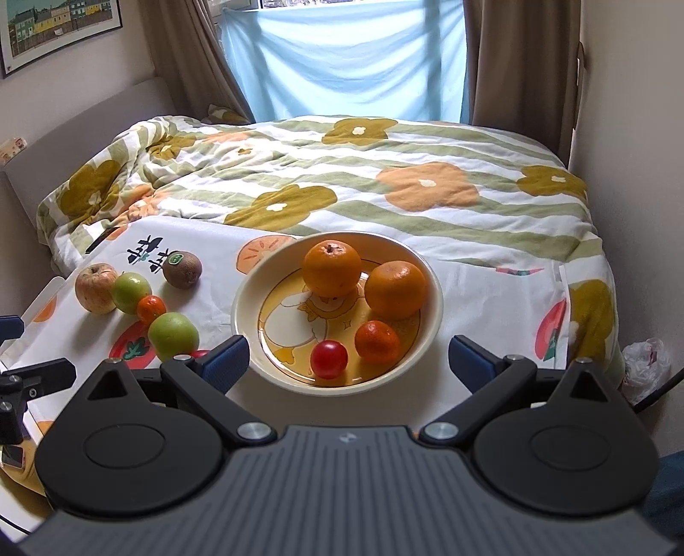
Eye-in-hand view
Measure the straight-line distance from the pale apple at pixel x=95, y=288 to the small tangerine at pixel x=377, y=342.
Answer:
roughly 35.3 cm
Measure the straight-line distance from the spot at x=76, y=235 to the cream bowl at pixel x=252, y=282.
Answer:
roughly 99.5 cm
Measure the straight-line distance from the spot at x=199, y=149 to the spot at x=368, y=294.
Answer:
roughly 121.3 cm
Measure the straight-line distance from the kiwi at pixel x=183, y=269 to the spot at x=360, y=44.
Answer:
roughly 144.3 cm
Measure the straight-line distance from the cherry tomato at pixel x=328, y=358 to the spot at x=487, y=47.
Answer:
roughly 133.5 cm
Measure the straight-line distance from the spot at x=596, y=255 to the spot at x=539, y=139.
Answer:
roughly 89.8 cm
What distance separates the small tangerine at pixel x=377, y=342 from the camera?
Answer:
roughly 25.2 cm
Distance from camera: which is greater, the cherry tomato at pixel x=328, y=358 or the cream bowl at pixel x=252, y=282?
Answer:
the cream bowl
